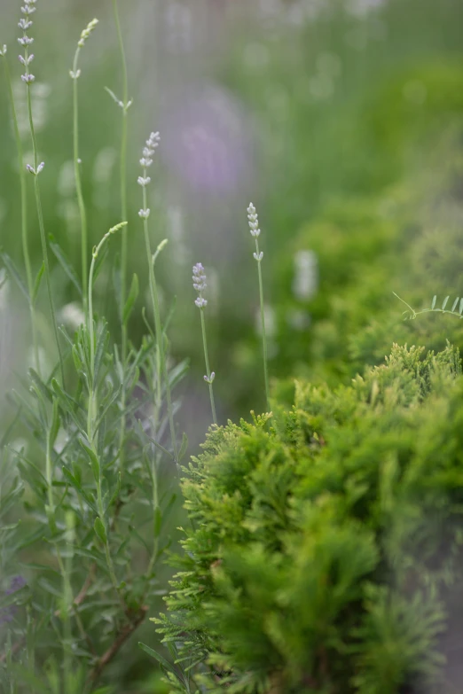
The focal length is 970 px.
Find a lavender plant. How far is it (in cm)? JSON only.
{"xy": [258, 259], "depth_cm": 68.7}
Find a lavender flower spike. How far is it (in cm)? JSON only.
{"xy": [201, 305], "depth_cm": 69.4}
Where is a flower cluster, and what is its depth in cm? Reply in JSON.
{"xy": [145, 165], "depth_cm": 68.4}
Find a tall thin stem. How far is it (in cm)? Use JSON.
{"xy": [92, 405], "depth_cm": 68.5}
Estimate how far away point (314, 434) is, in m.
0.632
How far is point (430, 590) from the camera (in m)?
0.565
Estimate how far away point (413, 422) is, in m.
0.596
